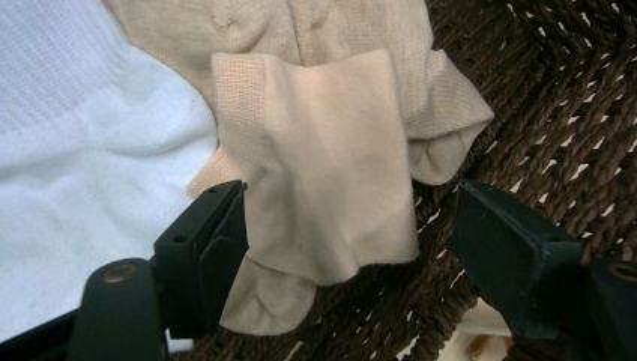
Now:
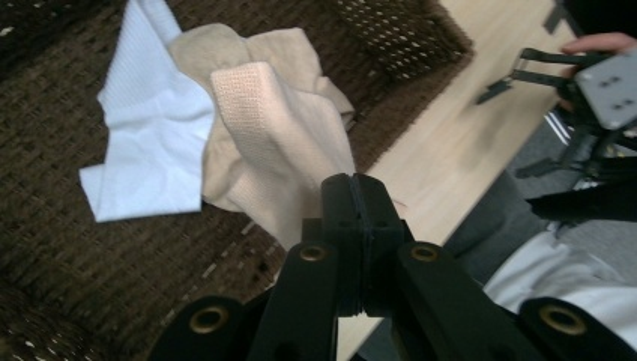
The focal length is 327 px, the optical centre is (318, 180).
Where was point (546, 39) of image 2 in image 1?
out of view
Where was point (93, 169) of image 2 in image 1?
out of view
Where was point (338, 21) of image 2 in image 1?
out of view
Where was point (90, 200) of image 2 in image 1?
out of view
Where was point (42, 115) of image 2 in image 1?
out of view
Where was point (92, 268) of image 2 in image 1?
out of view
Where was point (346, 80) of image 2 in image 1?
[466, 58]
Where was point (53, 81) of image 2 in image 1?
out of view
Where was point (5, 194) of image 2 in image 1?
out of view
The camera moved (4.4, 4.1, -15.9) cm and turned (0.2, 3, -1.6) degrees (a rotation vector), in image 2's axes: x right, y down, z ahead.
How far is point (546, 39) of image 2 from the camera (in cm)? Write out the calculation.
In image 1: out of view, so can't triangulate
Depth ≈ 44.2 cm
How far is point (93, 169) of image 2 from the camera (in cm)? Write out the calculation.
In image 1: out of view, so can't triangulate
Depth ≈ 26.9 cm
